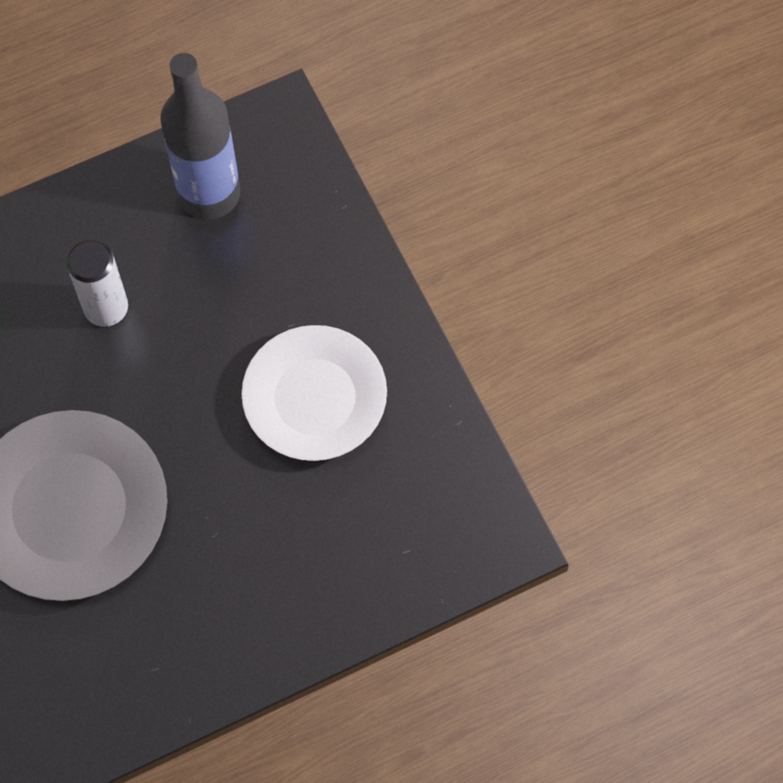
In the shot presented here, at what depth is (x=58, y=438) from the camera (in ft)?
7.798

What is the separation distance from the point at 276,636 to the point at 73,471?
306 millimetres

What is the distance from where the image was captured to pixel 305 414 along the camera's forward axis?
2391 mm

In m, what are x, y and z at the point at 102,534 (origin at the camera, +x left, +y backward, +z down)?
(0.329, -2.341, 0.162)

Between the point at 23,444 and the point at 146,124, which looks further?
the point at 146,124

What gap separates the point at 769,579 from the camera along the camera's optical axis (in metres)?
3.023

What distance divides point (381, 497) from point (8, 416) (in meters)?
0.446

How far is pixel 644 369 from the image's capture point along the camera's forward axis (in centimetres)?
314.5

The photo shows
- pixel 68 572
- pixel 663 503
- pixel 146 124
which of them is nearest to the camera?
pixel 68 572

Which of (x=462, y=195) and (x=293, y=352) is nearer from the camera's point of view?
(x=293, y=352)

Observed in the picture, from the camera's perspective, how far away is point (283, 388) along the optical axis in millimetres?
2403

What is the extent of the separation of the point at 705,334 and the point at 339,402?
37.25 inches

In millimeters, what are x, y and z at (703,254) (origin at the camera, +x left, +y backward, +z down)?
(-487, -3214, -213)

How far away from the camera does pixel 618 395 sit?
3.130m

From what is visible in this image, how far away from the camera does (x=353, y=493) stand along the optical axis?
2.360m

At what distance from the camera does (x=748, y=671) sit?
2973mm

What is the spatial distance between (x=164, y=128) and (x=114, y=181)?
208mm
